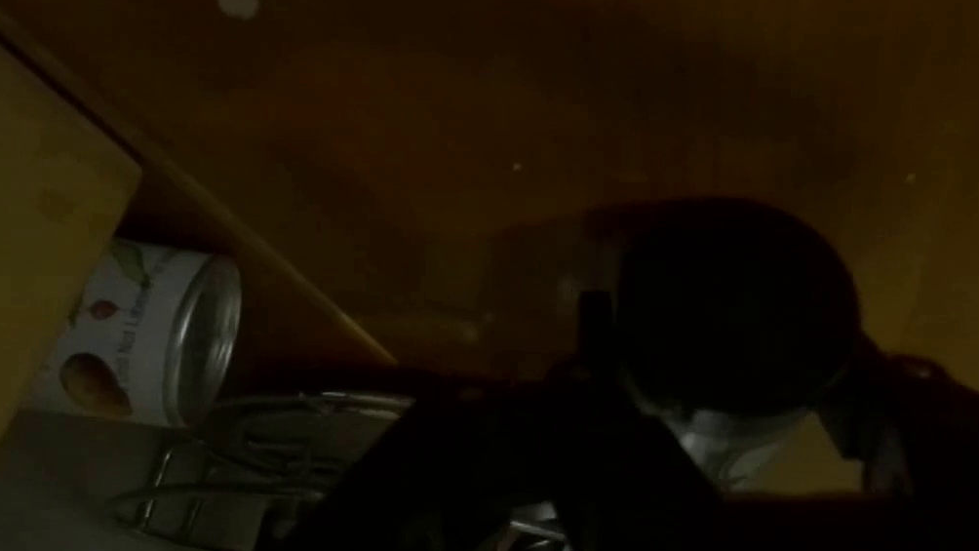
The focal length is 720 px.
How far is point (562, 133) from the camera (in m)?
0.13
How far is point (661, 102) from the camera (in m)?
0.12
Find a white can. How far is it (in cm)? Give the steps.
Position in the image: (137, 365)
Endpoints: (123, 418), (152, 244)
Apparent size = √((152 − 123)² + (418 − 244)²) = 176 px
True size ≈ 3.9 cm
Depth = focal length × true size / apparent size = 720 × 3.9 / 176 = 16.0 cm
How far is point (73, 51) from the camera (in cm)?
12.1
